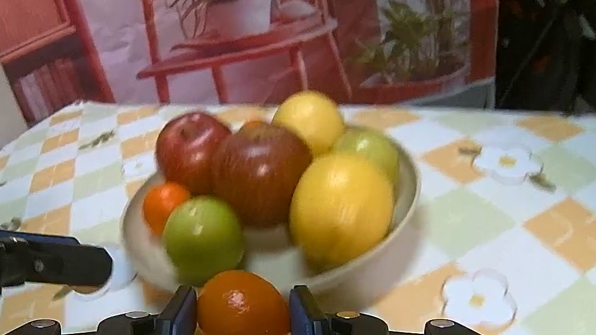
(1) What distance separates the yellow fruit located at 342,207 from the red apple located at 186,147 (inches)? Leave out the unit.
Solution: 4.9
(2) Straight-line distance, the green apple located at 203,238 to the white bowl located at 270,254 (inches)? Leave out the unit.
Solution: 1.9
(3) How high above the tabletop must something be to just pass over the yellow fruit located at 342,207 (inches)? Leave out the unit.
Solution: 2.2
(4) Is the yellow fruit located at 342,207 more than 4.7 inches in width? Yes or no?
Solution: no
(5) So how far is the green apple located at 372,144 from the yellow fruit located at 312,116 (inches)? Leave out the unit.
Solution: 2.1
